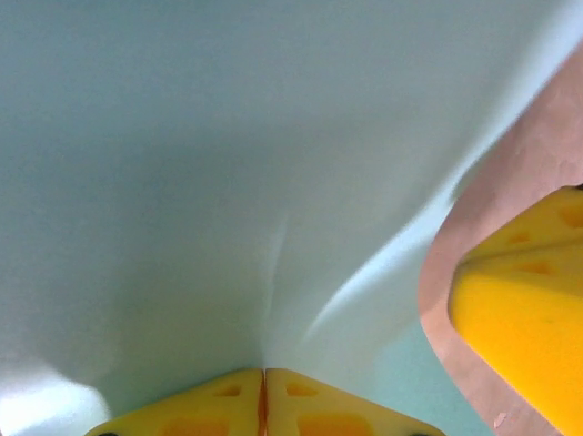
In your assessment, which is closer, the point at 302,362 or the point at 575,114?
the point at 302,362

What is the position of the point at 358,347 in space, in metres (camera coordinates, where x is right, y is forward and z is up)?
(0.017, 0.114, -0.034)

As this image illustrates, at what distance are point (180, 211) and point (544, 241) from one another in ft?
0.230

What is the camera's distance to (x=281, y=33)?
8.3 centimetres

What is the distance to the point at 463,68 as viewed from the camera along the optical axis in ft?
0.406

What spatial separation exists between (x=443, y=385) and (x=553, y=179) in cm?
9.6

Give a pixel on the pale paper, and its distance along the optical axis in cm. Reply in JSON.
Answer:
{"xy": [189, 127], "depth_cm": 7.3}

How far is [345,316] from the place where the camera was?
0.108 meters

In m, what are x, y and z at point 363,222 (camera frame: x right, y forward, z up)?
(0.017, 0.107, -0.001)

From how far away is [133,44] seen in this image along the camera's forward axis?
0.213 ft

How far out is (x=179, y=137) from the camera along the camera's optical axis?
72 mm

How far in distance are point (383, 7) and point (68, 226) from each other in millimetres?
82

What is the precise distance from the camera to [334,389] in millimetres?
80

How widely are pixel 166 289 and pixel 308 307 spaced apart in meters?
0.036

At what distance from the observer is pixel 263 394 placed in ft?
0.265

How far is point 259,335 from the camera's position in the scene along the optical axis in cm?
9.0

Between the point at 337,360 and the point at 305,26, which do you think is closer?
the point at 305,26

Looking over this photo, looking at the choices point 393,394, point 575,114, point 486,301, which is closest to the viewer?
point 486,301
